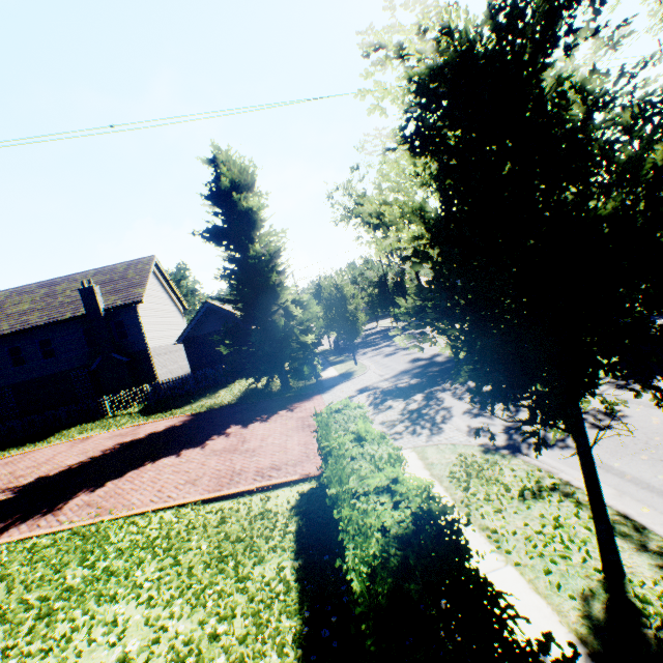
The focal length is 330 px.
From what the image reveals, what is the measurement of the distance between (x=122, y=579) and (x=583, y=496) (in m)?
7.95

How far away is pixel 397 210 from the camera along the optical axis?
443 centimetres

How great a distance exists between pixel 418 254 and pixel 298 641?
488 cm

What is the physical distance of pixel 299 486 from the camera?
8336mm

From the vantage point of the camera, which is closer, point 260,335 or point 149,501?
point 149,501

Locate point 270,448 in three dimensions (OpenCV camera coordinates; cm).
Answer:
(-203, 390, 1109)

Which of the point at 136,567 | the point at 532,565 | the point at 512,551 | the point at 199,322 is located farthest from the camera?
the point at 199,322

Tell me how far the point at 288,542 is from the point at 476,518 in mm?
3357

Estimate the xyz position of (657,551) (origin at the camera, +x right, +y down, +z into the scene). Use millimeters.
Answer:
(4135, 2794, 4207)

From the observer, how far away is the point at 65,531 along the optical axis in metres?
7.67

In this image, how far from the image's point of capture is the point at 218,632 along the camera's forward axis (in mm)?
4438

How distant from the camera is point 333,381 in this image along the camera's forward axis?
19703mm

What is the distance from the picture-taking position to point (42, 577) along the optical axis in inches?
240

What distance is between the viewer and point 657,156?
2.31 meters

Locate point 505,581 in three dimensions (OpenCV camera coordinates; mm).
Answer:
(2282, 3290, 4359)

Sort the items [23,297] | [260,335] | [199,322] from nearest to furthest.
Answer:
[260,335]
[199,322]
[23,297]

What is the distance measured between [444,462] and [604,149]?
6.88m

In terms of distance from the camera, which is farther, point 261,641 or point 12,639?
point 12,639

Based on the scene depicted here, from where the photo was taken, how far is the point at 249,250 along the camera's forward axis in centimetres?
1841

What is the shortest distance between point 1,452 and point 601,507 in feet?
83.0

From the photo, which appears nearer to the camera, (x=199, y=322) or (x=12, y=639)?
(x=12, y=639)

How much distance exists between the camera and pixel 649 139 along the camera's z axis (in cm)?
222

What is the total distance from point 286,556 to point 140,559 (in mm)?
2820
